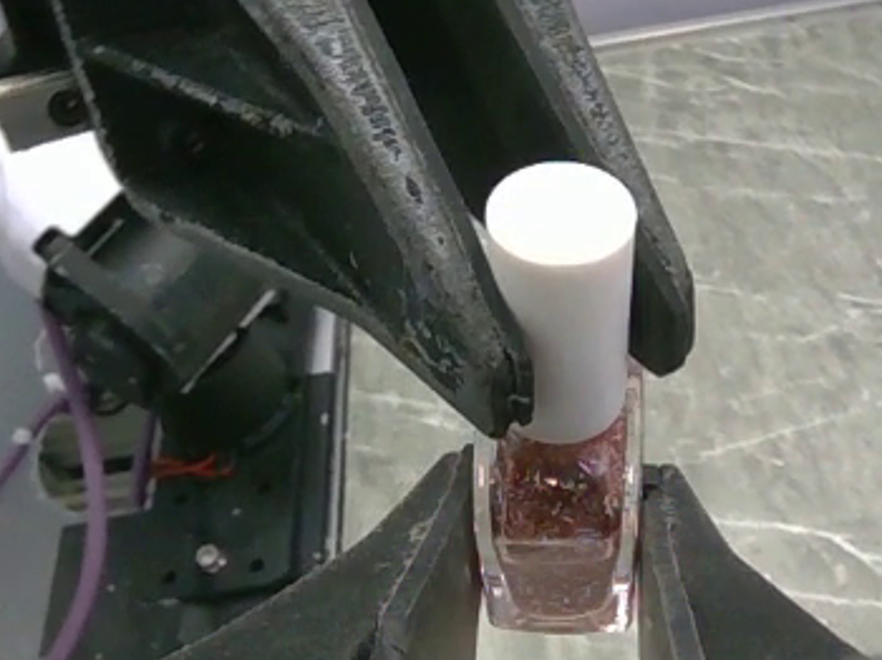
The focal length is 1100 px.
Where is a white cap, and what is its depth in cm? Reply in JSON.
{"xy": [558, 205], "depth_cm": 11.3}
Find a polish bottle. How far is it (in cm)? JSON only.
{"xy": [558, 474], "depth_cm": 13.0}
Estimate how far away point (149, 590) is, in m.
0.481
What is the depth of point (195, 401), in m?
0.480
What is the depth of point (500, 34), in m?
0.125
